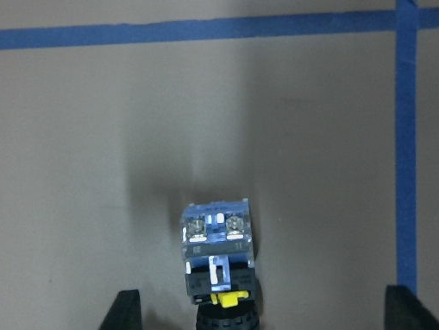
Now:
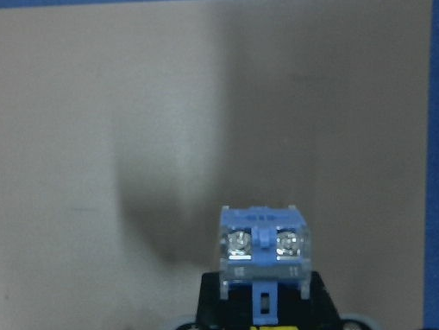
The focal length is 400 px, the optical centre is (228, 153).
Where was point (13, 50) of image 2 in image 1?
[63, 79]
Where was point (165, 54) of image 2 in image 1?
[183, 82]
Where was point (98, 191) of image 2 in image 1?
[128, 192]
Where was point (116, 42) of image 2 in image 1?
[145, 73]
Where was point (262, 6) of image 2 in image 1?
[260, 45]
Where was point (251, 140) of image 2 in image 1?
[252, 151]
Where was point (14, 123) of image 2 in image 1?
[62, 137]
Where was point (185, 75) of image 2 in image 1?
[199, 99]
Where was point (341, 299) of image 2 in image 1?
[328, 284]
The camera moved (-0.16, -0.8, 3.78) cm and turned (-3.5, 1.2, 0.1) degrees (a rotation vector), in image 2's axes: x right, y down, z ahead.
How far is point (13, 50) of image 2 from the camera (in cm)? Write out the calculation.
Same point in image 1: (63, 79)
Lens distortion: small
Without the rotation = (63, 79) rotated by (3.5, -1.2, -0.1) degrees = (51, 53)
Parallax in x = 51 − 13 = 38 px
Pixels from centre = 51 − 228 = -177 px
Depth = (focal length × move right − pixels from centre × move ahead) ÷ parallax = (400 × (-0.16) − (-177) × 3.78) ÷ 38 = (-64 − (-669.06)) ÷ 38 = 605.06 ÷ 38 = 15.9 cm
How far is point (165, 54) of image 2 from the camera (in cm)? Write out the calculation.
Same point in image 1: (183, 82)
Lens distortion: small
Without the rotation = (183, 82) rotated by (3.5, -1.2, -0.1) degrees = (174, 56)
Parallax in x = 174 − 165 = 9 px, too small to triangulate
Depth ≈ 15.7 cm
